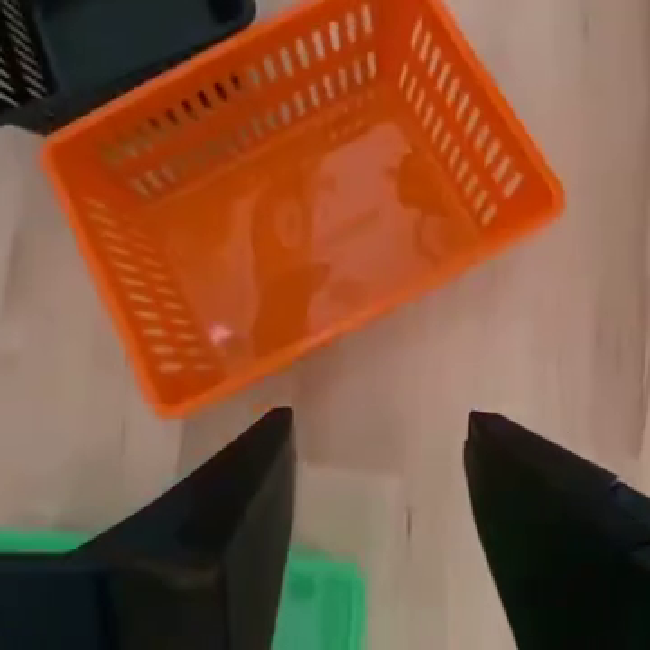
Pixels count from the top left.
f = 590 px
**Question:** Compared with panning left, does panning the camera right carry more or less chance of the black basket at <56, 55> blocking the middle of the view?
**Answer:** Less

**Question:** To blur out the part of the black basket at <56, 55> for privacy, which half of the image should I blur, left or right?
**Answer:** Left

